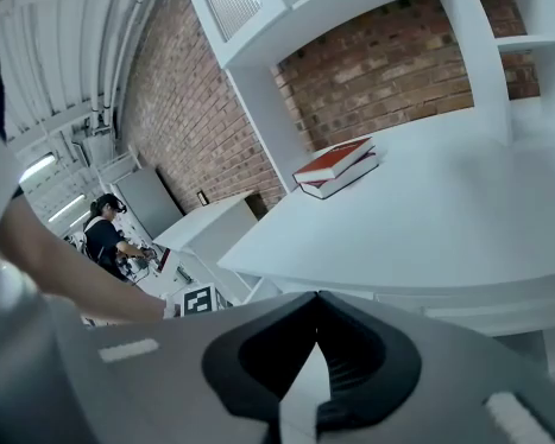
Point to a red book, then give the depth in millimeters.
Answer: <338, 166>, 418 mm
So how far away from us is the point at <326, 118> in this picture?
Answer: 683 mm
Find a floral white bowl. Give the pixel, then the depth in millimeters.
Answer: I don't see any floral white bowl in this image.
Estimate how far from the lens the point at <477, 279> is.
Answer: 112 mm
